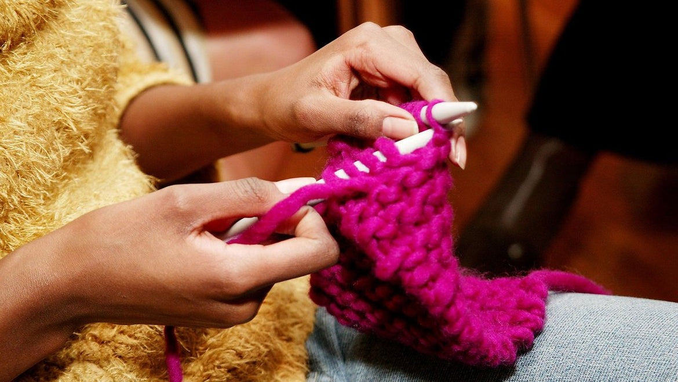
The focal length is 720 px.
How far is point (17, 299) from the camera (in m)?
0.40
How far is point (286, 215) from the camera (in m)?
0.40
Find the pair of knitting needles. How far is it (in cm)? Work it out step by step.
Location: (403, 147)
Endpoints: (224, 238), (474, 104)
Span in the image = sqrt((474 - 224)^2 + (238 - 104)^2) = 284 px
Actual span ≈ 17.0 cm
Distance = focal length * actual span / span in the image = 720 * 17.0 / 284 = 43.1 cm
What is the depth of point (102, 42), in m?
0.51
